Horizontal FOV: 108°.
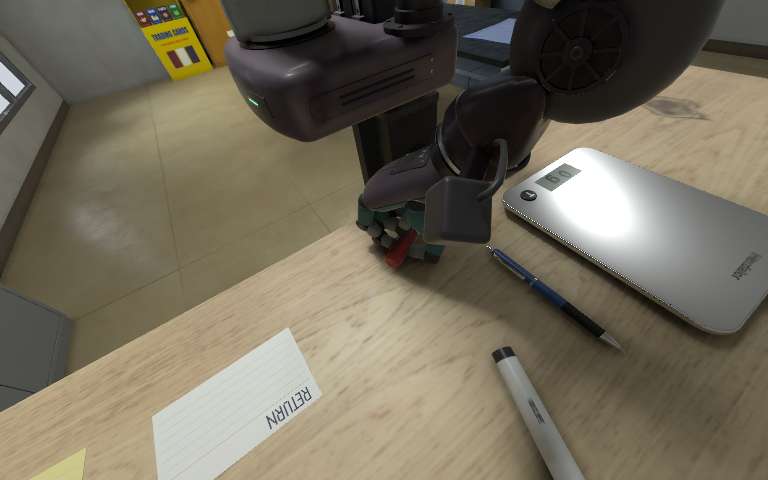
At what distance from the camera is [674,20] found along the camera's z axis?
98 millimetres

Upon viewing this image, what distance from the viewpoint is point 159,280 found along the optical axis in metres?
1.525

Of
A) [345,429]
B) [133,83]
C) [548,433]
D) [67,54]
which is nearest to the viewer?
[548,433]

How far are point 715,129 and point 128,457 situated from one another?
773mm

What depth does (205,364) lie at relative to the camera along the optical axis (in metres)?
0.263

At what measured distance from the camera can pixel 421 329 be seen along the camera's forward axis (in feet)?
0.854

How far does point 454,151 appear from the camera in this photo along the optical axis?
7.05 inches

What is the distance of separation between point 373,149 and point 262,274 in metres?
0.381

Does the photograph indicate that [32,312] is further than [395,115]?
Yes

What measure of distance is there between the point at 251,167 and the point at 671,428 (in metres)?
2.443

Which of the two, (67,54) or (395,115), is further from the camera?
(67,54)

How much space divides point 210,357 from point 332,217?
145.1 centimetres

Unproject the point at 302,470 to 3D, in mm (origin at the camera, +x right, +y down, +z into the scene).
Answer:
(-59, 166, 202)

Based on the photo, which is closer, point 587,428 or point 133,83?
point 587,428

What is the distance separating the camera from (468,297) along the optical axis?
0.276m

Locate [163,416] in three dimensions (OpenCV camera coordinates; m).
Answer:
(-0.187, 0.150, 0.238)

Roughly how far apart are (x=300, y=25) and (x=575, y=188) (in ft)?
1.391

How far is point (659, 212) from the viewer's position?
29.3cm

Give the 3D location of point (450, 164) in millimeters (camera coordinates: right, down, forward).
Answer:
(45, -51, 191)

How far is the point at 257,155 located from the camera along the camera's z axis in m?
2.298

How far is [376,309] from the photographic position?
27.9cm

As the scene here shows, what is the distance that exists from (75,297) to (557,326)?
7.335 feet

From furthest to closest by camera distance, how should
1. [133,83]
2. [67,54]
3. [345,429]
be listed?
[133,83] → [67,54] → [345,429]
